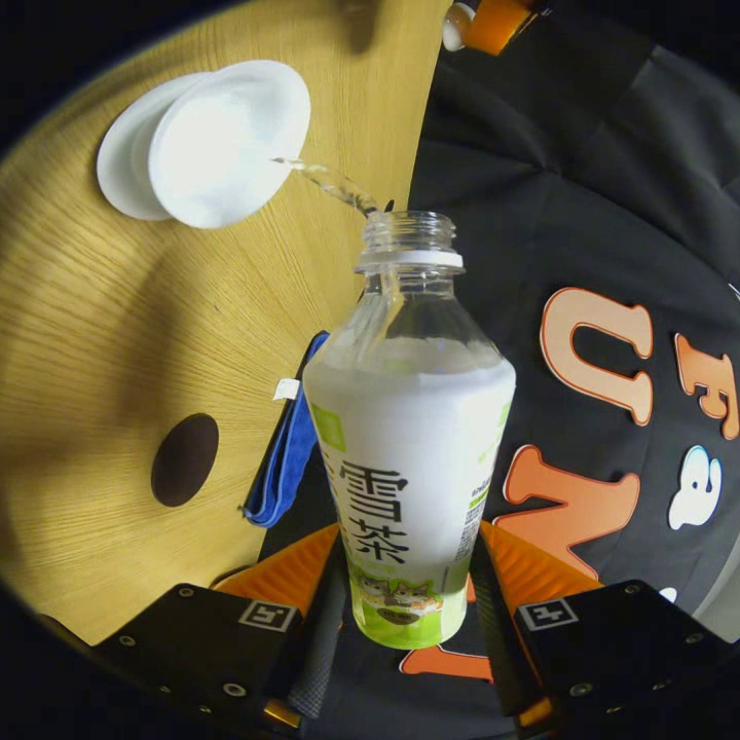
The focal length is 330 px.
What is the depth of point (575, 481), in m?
0.485
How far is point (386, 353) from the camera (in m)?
0.071
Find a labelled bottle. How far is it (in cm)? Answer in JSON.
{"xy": [409, 378], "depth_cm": 6.6}
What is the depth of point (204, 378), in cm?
19.5
